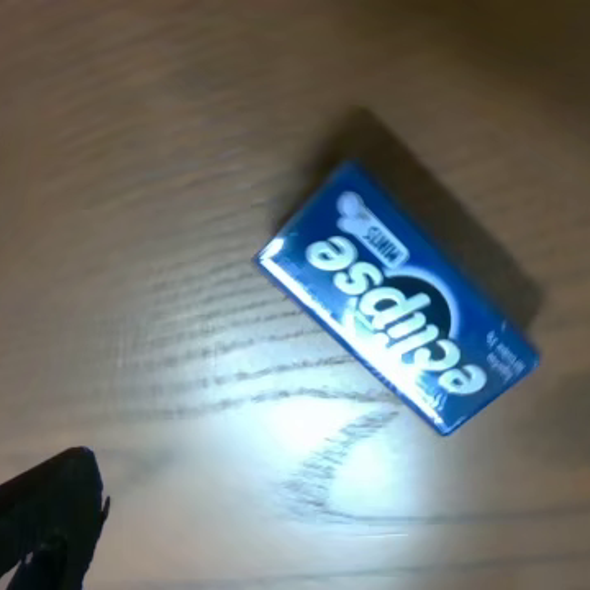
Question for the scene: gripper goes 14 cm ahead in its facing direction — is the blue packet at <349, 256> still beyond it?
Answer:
No
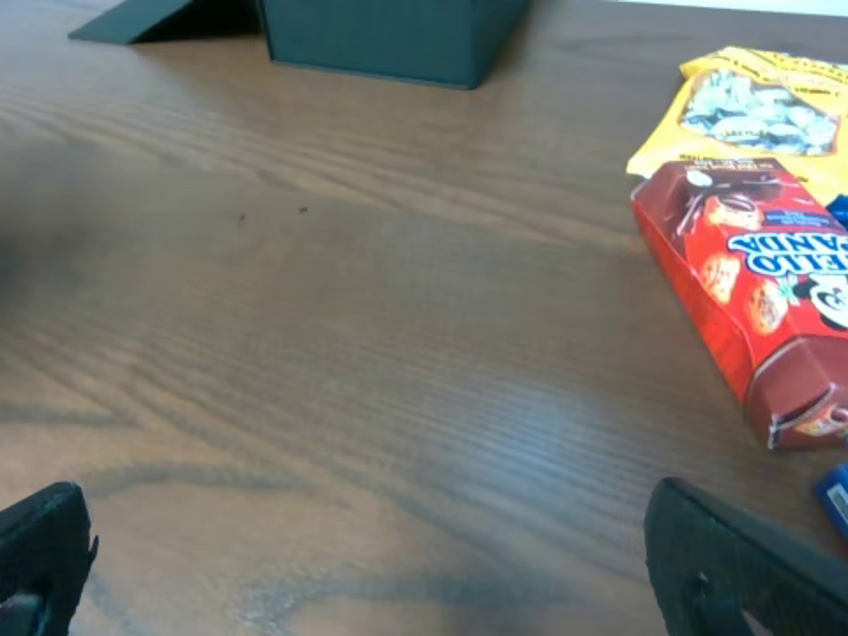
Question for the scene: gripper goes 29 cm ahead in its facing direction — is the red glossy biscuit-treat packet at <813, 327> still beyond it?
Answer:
No
